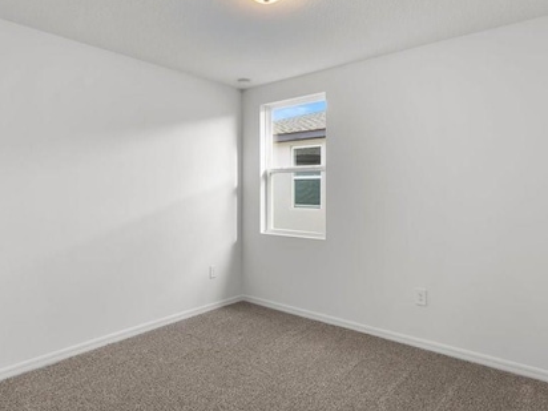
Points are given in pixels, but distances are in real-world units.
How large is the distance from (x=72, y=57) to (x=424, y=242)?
116 inches

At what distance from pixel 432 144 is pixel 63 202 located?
2756 millimetres

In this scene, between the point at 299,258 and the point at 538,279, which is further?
the point at 299,258

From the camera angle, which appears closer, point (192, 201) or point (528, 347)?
point (528, 347)

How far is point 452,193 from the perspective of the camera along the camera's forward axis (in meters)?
3.17

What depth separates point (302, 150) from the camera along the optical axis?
480cm

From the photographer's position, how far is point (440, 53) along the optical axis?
3176mm

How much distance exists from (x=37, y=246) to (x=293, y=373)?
194 cm

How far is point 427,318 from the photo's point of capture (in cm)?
331

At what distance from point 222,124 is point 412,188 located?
1.96 metres

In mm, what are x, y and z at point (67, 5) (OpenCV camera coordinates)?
(-1252, -1207, 2468)

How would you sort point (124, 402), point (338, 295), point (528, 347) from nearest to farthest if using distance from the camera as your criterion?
point (124, 402) < point (528, 347) < point (338, 295)

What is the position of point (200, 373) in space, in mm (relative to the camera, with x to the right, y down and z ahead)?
(-495, 1111, 2824)

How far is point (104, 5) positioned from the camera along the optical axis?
97.8 inches

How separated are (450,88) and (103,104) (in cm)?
260

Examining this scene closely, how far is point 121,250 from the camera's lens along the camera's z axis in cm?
336

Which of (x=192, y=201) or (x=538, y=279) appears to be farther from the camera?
(x=192, y=201)

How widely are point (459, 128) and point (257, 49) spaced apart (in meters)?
1.60

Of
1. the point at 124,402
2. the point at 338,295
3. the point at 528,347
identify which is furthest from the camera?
the point at 338,295

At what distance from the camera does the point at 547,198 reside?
2.79 m

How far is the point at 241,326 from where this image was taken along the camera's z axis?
373cm

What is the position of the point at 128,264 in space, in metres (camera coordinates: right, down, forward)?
(-1.19, 0.47, 3.41)

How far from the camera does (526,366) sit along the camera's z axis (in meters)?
2.89
